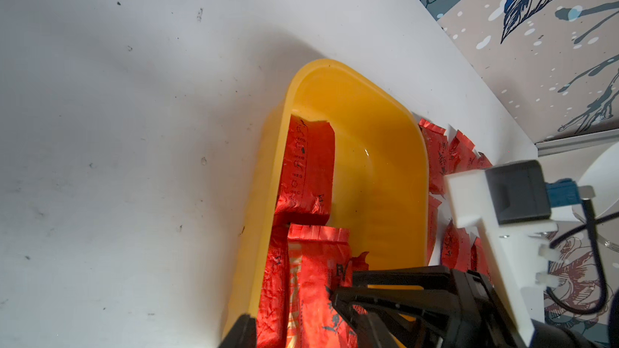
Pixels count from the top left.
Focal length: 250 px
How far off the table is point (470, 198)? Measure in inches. around 5.2 inches
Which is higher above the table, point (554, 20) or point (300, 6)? point (554, 20)
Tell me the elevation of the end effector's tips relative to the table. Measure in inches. around 4.5 inches
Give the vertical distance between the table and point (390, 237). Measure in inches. around 1.2 inches
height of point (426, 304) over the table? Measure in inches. around 4.4 inches
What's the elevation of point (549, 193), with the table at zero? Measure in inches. around 6.4 inches
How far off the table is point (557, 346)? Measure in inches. around 6.1 inches
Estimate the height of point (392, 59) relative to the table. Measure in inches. around 0.0 inches
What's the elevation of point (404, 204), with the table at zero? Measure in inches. around 1.7 inches
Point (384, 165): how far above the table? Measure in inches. around 0.7 inches
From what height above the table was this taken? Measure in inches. around 7.8 inches
